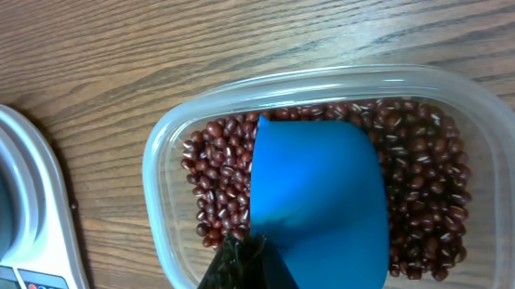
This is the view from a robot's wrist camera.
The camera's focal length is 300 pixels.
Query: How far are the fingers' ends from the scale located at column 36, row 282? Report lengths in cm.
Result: about 30.9 centimeters
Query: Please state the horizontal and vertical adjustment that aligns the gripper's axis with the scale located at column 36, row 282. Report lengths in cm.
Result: left: 21.6 centimeters, then down: 17.5 centimeters
